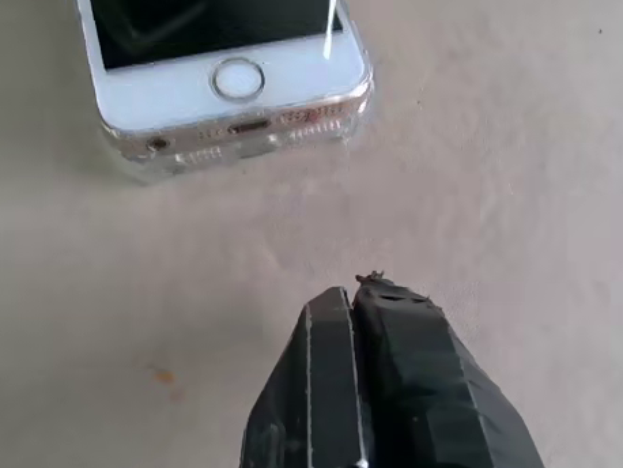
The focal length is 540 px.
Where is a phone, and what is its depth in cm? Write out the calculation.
Pixel: (226, 52)
Opposite edges: (89, 59), (345, 7)
Size in the image = sqrt((345 - 89)^2 + (59 - 7)^2) = 261 px
True size ≈ 6.0 cm
Distance from the camera = focal length * true size / size in the image = 540 * 6.0 / 261 = 12.4 cm
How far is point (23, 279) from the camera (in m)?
0.114
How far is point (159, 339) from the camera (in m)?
0.112
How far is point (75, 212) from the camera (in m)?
0.120
